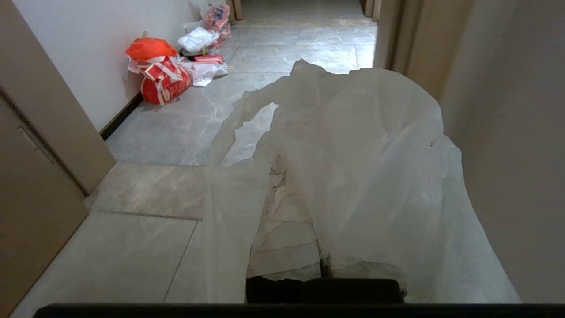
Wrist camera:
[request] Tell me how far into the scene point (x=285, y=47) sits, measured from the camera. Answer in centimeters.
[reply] Depth: 194.3 centimeters.
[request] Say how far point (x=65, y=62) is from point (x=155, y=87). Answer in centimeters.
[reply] It's about 39.9 centimeters.
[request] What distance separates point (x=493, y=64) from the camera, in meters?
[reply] I'd say 0.444 meters.
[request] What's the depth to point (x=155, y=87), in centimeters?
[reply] It's 145.5 centimeters away.
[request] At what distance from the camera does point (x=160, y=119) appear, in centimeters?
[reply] Depth: 139.8 centimeters.
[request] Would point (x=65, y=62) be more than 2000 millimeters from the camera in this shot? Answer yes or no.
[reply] No
